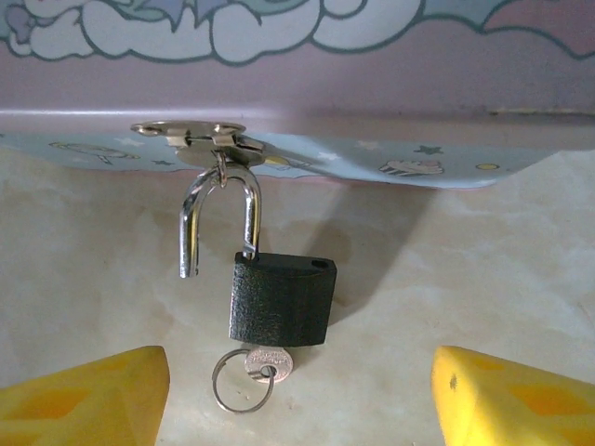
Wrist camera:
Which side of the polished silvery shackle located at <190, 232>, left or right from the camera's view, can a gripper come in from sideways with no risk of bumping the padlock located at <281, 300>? left
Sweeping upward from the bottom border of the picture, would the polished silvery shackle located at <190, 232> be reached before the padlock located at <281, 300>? no
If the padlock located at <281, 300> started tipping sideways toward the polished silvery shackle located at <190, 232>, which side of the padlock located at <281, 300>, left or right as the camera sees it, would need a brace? left
